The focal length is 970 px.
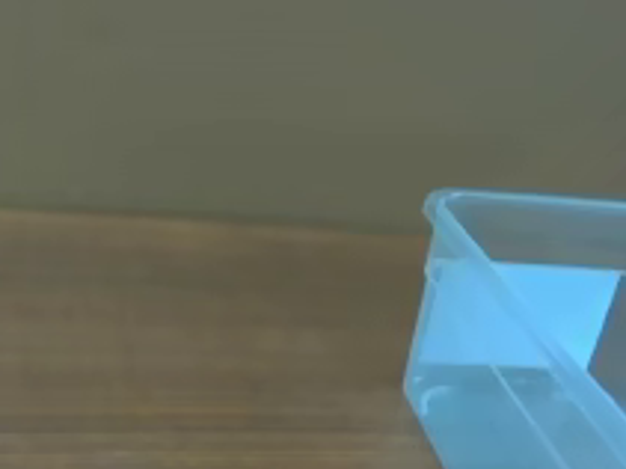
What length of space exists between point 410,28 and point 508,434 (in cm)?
31.4

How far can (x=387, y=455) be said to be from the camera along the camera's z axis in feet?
1.41

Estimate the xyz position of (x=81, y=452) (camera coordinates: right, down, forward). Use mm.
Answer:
(-97, 91, 388)

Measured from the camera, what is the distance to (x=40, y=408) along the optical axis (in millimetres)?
412

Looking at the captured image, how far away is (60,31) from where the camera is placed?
57.0 centimetres

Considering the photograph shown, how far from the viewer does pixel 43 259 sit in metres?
0.54

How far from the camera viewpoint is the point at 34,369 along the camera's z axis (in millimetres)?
438

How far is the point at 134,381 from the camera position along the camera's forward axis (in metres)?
0.45

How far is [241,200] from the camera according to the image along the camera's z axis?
64.2 centimetres

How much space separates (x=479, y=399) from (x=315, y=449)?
7.4 cm

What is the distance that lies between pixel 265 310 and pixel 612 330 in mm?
177

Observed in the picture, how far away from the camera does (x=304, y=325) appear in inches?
20.80

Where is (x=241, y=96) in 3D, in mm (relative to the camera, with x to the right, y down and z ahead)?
(-46, -85, 612)

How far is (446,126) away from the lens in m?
0.65

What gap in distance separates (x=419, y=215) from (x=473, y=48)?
0.370 feet

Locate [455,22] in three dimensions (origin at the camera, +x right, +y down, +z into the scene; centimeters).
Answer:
(8.3, -12.7, 62.3)

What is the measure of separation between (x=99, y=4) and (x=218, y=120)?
102 mm
